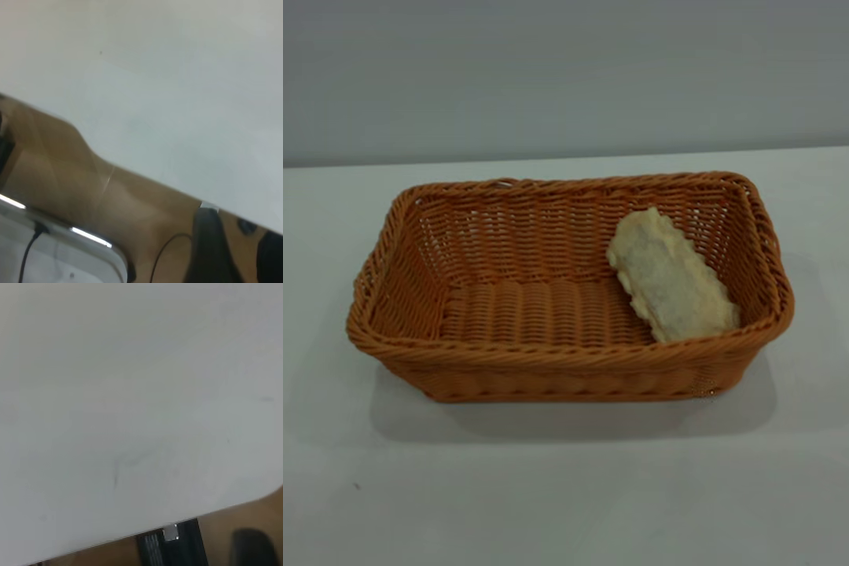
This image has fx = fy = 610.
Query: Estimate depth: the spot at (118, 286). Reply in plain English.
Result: From the viewpoint of this photo, the spot at (118, 286) is 40.9 centimetres away.
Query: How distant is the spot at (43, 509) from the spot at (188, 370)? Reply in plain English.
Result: From the spot at (188, 370) to the spot at (43, 509) it is 13.0 centimetres.
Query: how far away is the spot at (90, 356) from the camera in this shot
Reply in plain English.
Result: The picture puts the spot at (90, 356) at a depth of 40.3 centimetres.
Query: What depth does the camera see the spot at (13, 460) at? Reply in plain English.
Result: From where the picture was taken, the spot at (13, 460) is about 39.4 centimetres away.
